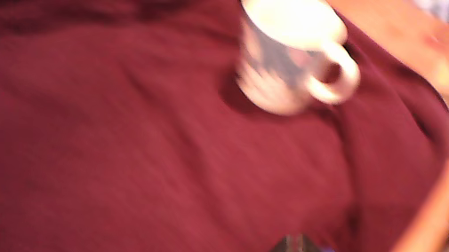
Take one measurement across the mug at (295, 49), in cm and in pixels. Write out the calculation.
True size: about 9.1 cm
Edges: (241, 47), (345, 51)
Size in pixels = sqrt((345 - 241)^2 + (51 - 47)^2) = 104 px
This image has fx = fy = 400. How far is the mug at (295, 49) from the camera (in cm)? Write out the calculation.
Depth = focal length * true size / size in pixels = 400 * 9.1 / 104 = 35.0 cm
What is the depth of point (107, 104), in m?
0.34
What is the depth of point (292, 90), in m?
0.36
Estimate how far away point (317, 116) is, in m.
0.38
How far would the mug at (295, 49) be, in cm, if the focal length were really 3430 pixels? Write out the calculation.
Depth = focal length * true size / size in pixels = 3430 * 9.1 / 104 = 300.1 cm
